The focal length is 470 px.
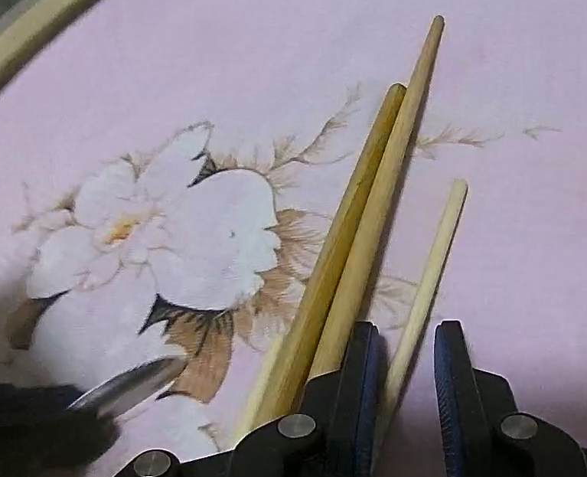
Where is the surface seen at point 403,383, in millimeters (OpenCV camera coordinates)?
(27, 37, 114)

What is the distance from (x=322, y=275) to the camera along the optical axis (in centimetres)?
12.8

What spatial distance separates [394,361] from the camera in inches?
4.62

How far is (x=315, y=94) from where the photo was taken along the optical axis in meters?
0.18

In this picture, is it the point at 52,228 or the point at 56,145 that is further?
the point at 56,145

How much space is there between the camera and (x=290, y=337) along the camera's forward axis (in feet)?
0.40

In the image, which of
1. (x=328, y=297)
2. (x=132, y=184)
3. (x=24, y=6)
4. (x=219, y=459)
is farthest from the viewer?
(x=24, y=6)

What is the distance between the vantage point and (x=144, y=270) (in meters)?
0.15

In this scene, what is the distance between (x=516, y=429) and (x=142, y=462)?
0.219 ft

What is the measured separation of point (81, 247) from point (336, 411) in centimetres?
12.2

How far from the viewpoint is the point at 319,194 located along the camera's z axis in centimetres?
15.2

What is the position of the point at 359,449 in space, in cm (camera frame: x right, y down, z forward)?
(1.0, 3.8, 7.9)

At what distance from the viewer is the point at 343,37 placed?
7.69 inches

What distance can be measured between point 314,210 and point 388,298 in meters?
0.04

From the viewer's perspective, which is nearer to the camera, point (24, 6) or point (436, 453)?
point (436, 453)

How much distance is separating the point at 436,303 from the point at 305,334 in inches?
1.43

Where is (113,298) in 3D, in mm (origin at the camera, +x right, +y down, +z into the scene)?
(-61, 20, 149)

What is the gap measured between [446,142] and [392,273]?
5.3 cm

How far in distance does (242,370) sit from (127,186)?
0.09 metres

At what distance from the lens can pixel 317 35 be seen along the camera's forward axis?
20.1cm

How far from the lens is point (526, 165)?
0.455 feet

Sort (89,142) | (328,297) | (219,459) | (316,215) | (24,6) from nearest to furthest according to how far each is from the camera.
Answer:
(219,459), (328,297), (316,215), (89,142), (24,6)

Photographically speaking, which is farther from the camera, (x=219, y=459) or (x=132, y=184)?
(x=132, y=184)
